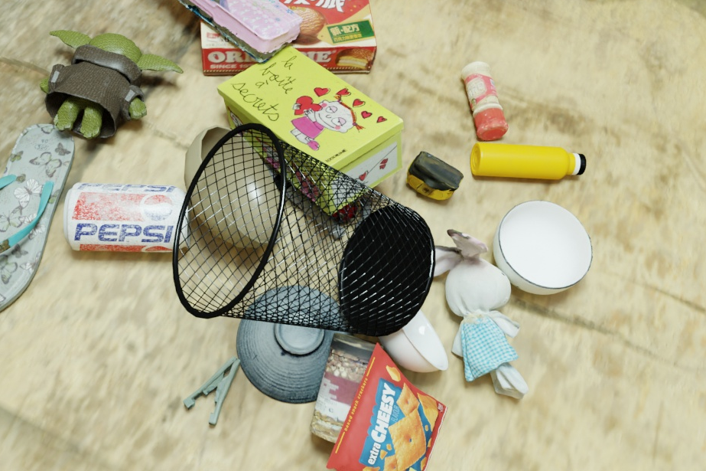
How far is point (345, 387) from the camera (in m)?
0.715
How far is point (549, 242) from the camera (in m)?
0.818
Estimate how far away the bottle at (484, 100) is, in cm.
95.7
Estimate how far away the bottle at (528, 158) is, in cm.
91.8
